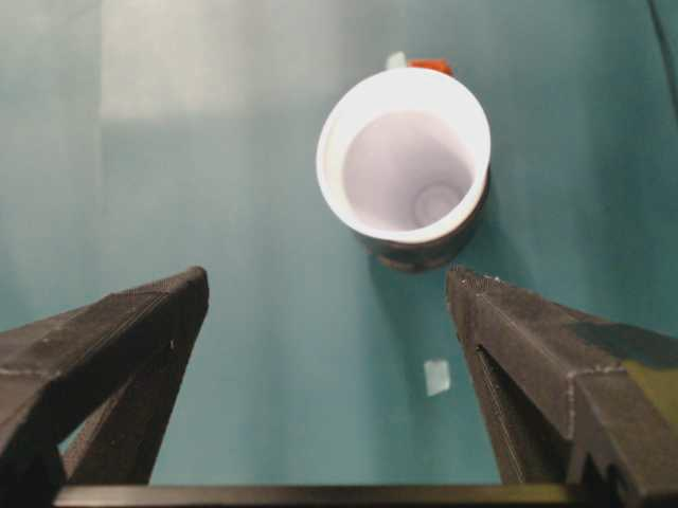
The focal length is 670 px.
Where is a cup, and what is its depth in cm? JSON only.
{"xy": [404, 152], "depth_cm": 33.2}
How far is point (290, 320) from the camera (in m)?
0.367
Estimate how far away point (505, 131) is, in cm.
37.9
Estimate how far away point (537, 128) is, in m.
0.378
